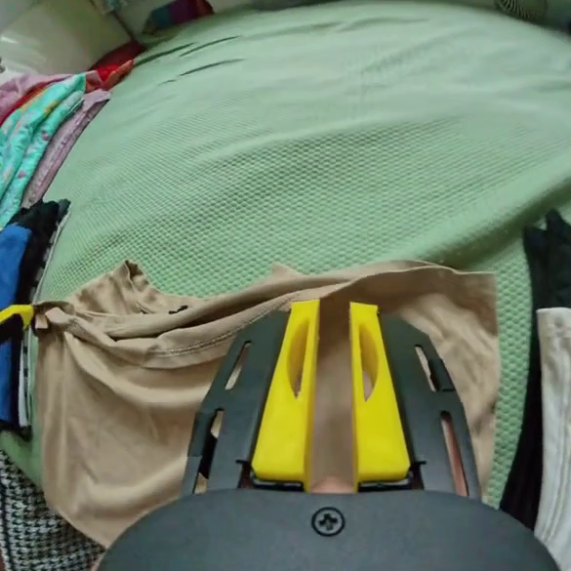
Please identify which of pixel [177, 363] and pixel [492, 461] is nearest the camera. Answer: pixel [492, 461]
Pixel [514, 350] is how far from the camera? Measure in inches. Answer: around 6.6 inches
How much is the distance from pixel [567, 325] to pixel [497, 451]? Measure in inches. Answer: around 4.5 inches
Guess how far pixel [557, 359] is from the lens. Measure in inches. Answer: around 5.0 inches
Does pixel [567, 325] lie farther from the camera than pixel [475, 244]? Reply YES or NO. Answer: NO
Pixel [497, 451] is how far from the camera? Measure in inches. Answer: around 5.7 inches
